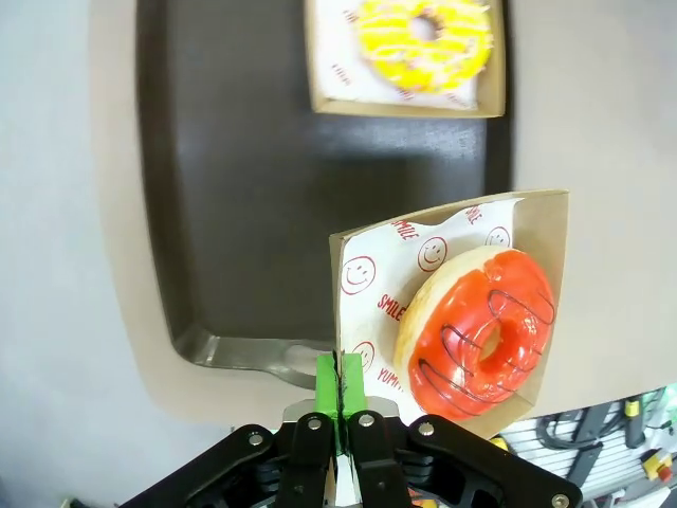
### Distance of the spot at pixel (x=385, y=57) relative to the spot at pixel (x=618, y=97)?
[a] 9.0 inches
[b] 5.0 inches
a

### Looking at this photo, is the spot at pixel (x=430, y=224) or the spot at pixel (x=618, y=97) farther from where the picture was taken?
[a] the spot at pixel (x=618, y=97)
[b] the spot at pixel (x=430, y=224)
a

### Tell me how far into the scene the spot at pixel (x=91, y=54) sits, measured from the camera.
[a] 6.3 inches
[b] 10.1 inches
b

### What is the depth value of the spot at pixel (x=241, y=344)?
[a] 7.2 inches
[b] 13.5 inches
b

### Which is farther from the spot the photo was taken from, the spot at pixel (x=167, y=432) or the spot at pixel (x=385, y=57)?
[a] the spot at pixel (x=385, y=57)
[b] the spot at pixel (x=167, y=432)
b

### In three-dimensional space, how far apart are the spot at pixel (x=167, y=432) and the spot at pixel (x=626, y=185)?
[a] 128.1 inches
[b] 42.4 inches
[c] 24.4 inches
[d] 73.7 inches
d

